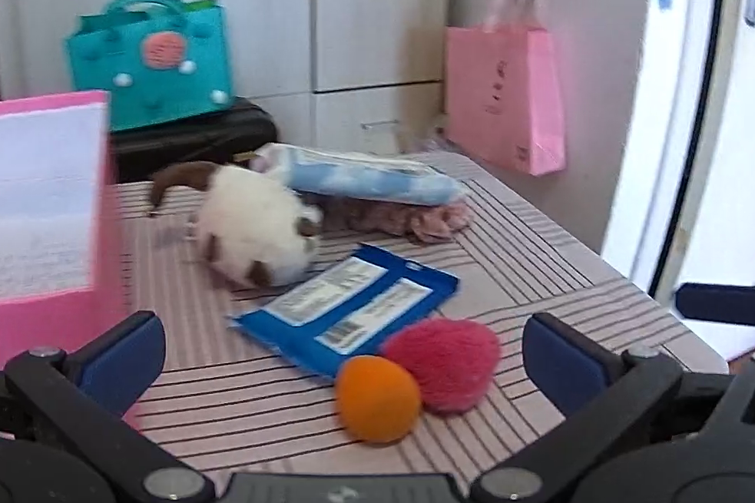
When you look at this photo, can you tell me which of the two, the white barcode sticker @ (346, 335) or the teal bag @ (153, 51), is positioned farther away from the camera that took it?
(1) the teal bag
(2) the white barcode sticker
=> 1
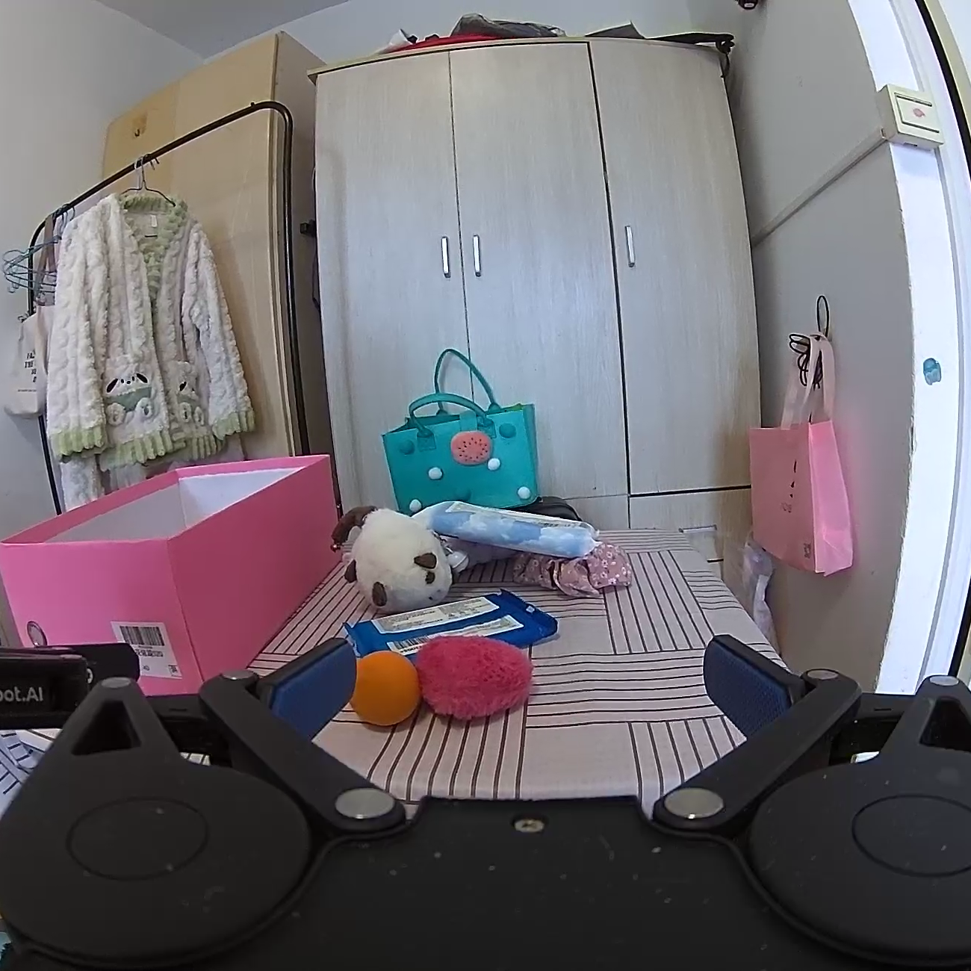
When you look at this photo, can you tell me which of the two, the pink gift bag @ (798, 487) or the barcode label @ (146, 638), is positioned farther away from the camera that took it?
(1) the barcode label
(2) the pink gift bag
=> 2
